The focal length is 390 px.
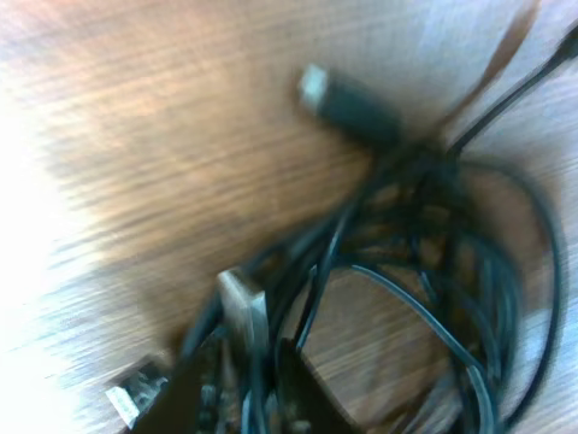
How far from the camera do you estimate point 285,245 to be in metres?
0.112

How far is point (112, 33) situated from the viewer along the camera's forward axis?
0.084 m

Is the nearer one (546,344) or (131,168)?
(131,168)

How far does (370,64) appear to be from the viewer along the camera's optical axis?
0.108 m

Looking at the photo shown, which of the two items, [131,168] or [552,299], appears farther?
[552,299]

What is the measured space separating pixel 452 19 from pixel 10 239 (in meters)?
0.130

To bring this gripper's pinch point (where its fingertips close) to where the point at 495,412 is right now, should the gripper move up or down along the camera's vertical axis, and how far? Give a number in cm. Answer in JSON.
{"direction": "down", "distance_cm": 3.7}

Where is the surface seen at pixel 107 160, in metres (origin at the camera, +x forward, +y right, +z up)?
(0.090, -0.043, 0.013)

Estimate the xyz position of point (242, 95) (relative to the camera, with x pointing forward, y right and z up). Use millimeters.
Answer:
(98, -12, 30)

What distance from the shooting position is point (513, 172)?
136mm

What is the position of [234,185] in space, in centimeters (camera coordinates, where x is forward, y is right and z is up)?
(10.3, -1.5, 0.8)

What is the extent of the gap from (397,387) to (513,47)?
11.7cm

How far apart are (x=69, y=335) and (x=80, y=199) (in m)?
0.037

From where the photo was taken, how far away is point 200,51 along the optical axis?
9.2cm

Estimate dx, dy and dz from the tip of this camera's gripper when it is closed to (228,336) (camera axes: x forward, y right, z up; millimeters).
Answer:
(8, -7, 2)

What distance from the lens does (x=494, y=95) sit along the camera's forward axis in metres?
0.125

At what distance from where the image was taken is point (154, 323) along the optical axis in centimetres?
10.4

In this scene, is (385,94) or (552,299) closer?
(385,94)

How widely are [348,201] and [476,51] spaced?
2.28 inches

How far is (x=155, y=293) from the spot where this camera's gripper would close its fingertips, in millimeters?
30

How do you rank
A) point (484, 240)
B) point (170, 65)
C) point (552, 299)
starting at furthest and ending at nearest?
1. point (552, 299)
2. point (484, 240)
3. point (170, 65)

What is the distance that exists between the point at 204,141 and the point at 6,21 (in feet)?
0.159

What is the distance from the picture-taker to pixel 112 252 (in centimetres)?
9.5

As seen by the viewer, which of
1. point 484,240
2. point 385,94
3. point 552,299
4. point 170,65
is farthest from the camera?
point 552,299

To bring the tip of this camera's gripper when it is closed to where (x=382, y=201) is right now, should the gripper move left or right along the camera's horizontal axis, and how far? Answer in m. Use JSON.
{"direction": "right", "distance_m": 0.037}

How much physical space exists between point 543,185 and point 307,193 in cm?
8.9

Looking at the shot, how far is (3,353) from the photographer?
0.092 metres
